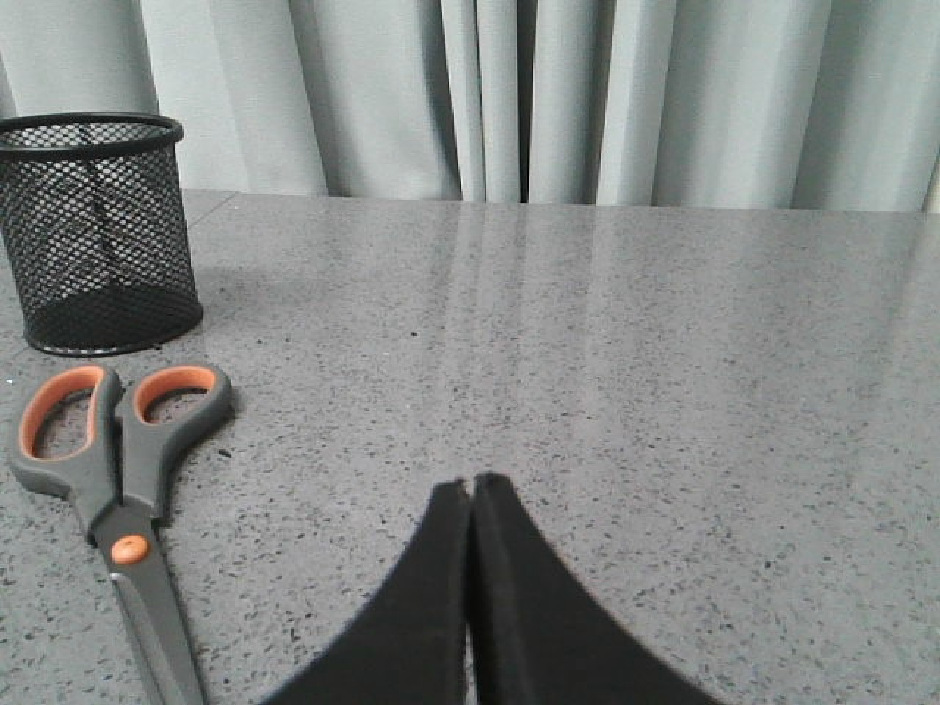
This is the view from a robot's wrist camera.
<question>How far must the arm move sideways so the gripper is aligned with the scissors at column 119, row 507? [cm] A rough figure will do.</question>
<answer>left by 11</answer>
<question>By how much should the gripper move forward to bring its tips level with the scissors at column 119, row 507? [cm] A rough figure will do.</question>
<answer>10</answer>
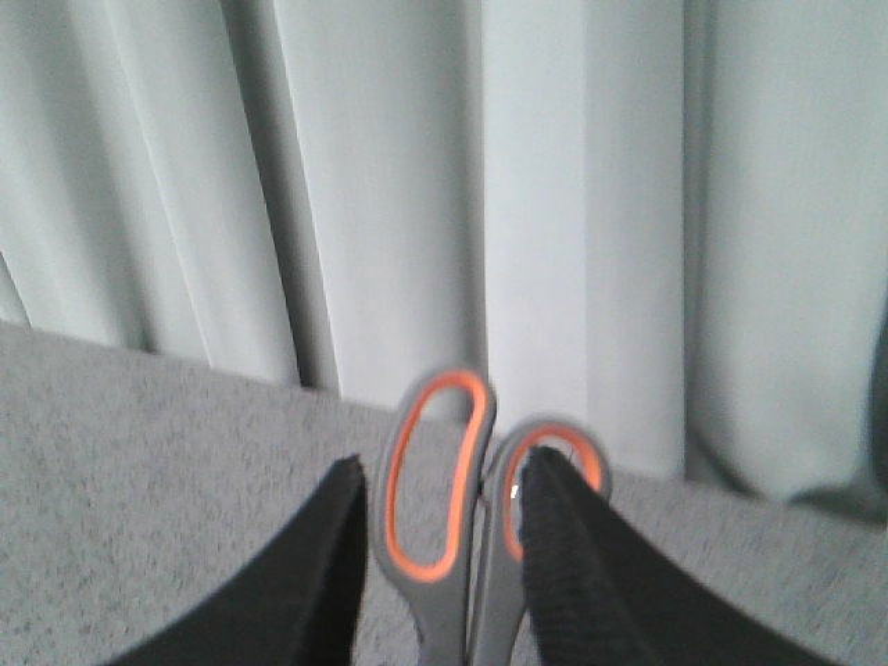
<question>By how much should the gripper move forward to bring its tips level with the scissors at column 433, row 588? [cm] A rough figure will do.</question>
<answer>7</answer>
